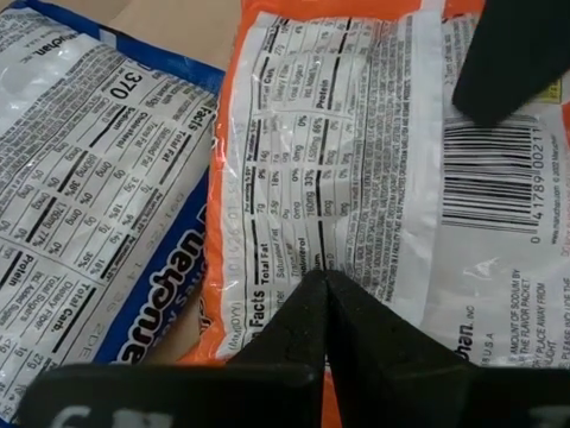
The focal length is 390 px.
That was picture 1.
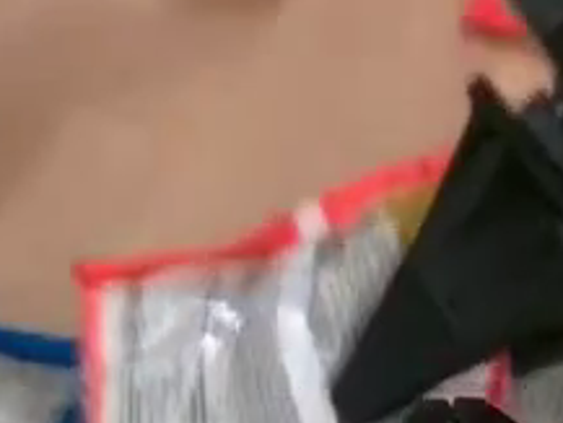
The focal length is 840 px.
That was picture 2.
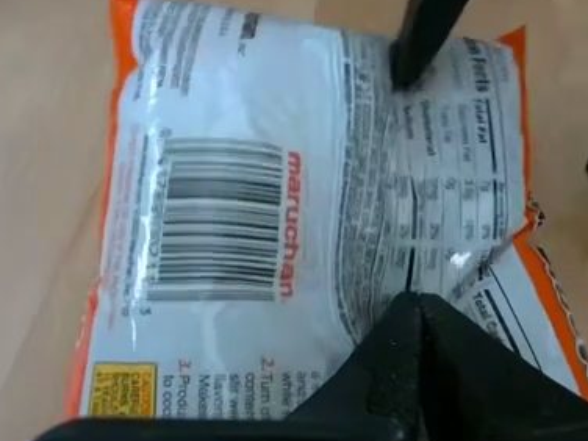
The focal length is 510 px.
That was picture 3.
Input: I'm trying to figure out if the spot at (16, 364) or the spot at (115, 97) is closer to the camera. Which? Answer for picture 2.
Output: The spot at (16, 364) is closer to the camera.
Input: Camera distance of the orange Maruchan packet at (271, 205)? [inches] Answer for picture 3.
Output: Close to 3.9 in.
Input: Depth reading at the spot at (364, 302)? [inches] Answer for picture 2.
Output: It's 10.1 in away.
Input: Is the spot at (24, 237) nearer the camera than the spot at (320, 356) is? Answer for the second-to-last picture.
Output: Nope.
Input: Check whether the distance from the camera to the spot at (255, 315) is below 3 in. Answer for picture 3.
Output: Nope.
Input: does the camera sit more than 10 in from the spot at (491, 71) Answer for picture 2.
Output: Yep.
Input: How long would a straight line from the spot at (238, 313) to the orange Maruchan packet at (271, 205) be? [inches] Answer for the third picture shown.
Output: Best guess: 0.8 in.
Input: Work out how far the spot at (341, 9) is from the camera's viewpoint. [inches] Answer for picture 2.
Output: I'd say 14.6 in.
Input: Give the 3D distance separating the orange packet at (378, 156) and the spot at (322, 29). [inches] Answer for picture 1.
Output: Straight line: 2.0 in.
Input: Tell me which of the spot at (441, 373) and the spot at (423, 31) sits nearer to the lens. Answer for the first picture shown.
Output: The spot at (441, 373) is closer.
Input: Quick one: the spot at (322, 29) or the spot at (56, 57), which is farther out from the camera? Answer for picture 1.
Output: The spot at (56, 57) is more distant.
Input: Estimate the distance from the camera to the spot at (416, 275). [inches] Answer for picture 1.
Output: It's about 4.1 in away.
